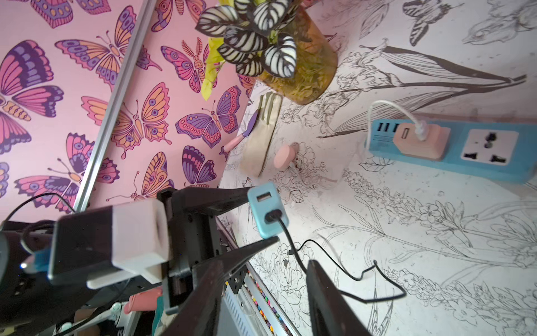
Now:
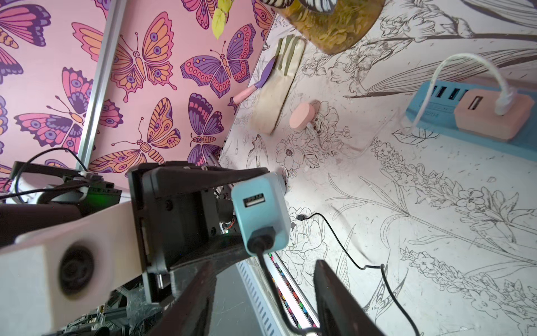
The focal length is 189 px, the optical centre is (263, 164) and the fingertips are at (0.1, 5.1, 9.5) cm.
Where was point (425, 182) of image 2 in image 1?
[392, 203]
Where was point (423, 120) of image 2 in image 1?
[379, 150]
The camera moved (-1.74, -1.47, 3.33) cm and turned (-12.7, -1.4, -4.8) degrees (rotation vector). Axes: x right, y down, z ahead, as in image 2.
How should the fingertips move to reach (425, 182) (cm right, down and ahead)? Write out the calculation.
Same point in image 1: (392, 203)
Lens distortion: small
Corrected for the turn = (392, 203) rotated by (12.7, 1.4, 4.8) degrees = (393, 172)
Disparity in x = 393 - 425 = -32 px
Pixels from centre = 393 - 263 = 130 px
Depth = (focal length * move right - pixels from centre * move ahead) / disparity = (189 * (-1.74) - 130 * 3.33) / (-32) = (-328.86 - 432.9) / (-32) = -761.76 / (-32) = 23.8 cm
Right of the camera ~ 20.5 cm
Down from the camera ~ 2.1 cm
Offset = (right, down, depth) - fingertips = (20.5, 2.1, 23.8) - (0.1, 5.1, 9.5) = (20.4, -3.0, 14.3) cm
Between the fingers? no
